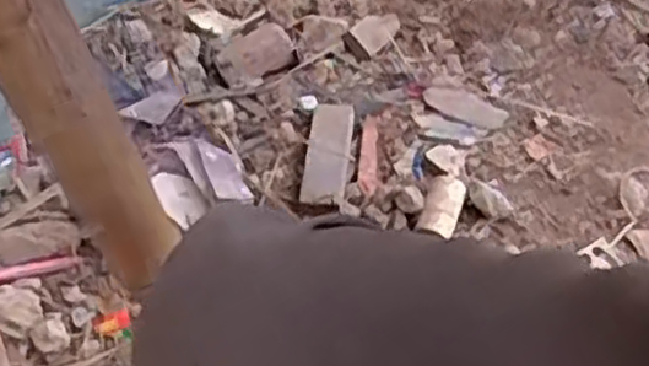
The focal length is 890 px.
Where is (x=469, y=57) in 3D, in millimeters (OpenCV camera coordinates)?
(181, -157, 1107)

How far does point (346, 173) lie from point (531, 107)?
24.9 cm

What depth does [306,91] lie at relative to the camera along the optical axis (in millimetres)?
1053

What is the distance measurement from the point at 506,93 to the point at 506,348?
2.417 feet

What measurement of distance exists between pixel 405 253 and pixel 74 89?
0.520 feet

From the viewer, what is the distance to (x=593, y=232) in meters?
0.95

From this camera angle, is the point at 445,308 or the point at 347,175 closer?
the point at 445,308

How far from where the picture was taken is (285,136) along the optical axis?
1.01m

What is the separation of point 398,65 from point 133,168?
2.251 feet

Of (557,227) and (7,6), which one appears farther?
(557,227)

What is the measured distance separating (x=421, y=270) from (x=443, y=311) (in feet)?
0.07

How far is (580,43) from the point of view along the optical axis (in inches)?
43.65

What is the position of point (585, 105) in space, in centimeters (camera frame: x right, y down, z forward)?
(31.1, -9.3, 105.7)

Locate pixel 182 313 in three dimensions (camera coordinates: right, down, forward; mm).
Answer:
(-52, 48, 329)

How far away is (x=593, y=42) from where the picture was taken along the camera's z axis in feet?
3.63

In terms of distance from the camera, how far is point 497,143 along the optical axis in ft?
3.33

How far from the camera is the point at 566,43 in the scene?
1.11 m

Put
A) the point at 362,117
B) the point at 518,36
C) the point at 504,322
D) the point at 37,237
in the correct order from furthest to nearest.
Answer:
the point at 518,36, the point at 362,117, the point at 37,237, the point at 504,322

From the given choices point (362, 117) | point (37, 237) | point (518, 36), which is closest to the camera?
point (37, 237)

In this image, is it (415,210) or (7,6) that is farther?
(415,210)

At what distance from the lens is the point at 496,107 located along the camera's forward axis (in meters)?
1.05

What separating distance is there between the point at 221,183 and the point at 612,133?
45.4 cm

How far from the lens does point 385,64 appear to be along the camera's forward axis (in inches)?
42.59
